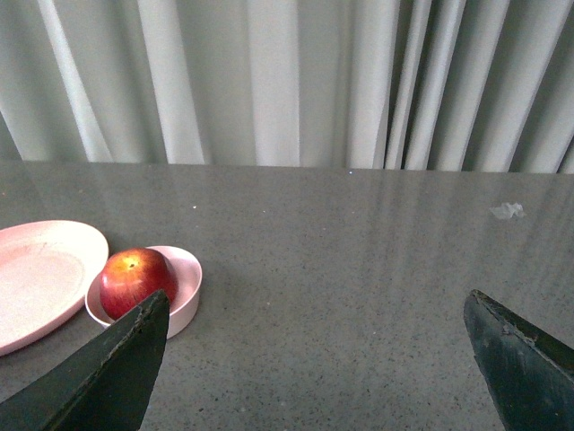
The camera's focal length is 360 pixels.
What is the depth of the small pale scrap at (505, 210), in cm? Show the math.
True span ≈ 5.5 cm
Endpoints: (490, 210), (523, 210)
Apparent span = 523 - 490 = 33 px
Distance from the camera = focal length × true span / apparent span = 360 × 5.5 / 33 = 60.0 cm
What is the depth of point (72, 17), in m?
0.583
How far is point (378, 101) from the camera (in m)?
0.620
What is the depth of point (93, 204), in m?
0.599
